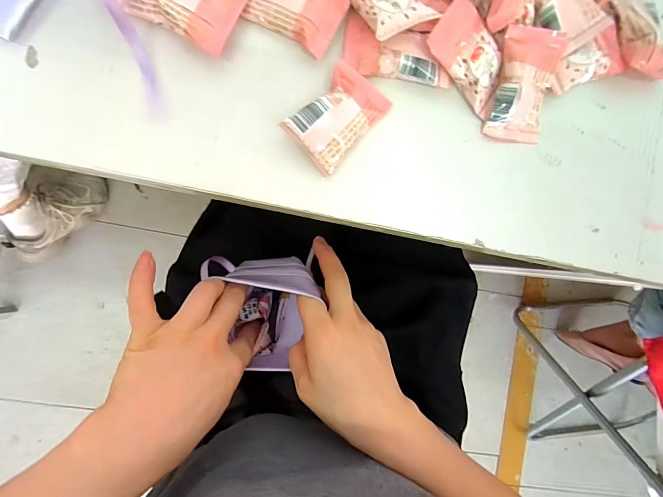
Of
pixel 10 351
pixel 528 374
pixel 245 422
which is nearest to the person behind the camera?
pixel 245 422

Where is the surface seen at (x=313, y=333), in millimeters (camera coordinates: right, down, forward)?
(-13, 63, 263)

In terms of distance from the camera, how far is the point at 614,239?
26.0 centimetres

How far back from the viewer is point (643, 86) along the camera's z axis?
0.844ft

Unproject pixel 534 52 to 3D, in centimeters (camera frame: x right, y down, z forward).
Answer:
(13.0, -12.5, 22.9)

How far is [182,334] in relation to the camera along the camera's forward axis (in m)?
0.246

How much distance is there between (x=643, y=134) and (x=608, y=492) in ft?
4.217

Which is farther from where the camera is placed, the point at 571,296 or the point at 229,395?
the point at 571,296

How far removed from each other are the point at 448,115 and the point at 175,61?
7.05 inches

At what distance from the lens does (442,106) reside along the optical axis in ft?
0.797

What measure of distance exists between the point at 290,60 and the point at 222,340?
0.196 m

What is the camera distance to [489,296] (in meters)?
0.995

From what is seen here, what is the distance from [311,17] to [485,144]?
140mm

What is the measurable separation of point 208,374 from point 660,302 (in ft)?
2.523

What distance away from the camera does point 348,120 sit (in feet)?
0.716

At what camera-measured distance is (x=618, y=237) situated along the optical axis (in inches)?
10.24

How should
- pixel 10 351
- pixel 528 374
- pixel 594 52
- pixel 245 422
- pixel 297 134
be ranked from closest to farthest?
pixel 297 134, pixel 594 52, pixel 245 422, pixel 10 351, pixel 528 374

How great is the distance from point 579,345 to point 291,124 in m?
1.072

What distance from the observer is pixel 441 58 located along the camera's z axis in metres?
0.222

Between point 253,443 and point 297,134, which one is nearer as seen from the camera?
point 297,134

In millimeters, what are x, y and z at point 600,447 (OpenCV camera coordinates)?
(762, 564, 1013)

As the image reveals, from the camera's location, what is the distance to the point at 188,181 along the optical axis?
0.218m

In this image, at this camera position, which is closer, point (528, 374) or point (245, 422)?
point (245, 422)
